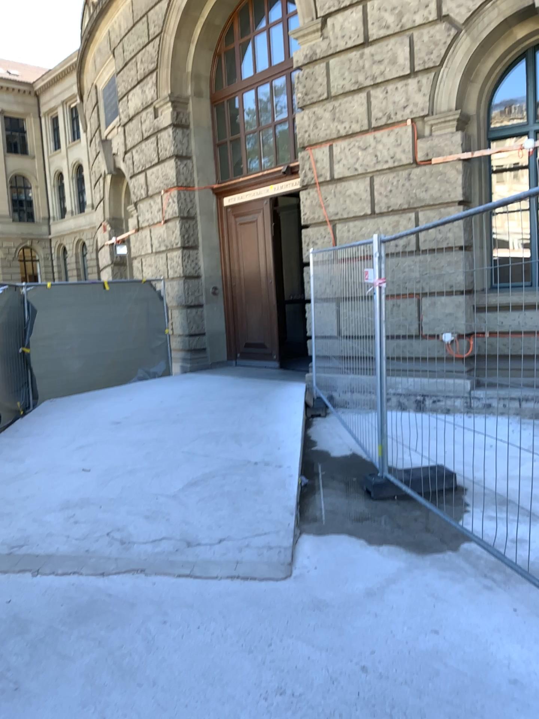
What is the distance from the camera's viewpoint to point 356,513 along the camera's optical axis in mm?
4223

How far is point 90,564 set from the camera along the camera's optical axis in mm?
3537

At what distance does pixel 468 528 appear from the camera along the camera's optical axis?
393cm

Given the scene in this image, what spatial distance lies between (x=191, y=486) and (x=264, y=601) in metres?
1.80

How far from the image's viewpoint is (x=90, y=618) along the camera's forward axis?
2.94 m

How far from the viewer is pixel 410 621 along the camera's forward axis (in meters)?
2.80

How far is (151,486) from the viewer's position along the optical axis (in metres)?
4.78

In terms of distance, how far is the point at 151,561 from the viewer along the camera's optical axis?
355 cm

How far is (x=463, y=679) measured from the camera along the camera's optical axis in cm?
235

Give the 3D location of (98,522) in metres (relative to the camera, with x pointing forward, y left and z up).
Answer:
(4.12, 1.18, -1.13)

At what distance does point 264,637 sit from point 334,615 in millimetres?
381

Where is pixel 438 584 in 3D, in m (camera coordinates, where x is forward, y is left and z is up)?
(3.16, -0.88, -1.19)

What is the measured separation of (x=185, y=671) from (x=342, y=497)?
2.25 metres

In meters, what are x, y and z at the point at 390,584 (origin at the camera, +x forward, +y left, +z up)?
(3.18, -0.63, -1.20)

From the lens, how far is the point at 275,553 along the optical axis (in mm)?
3570
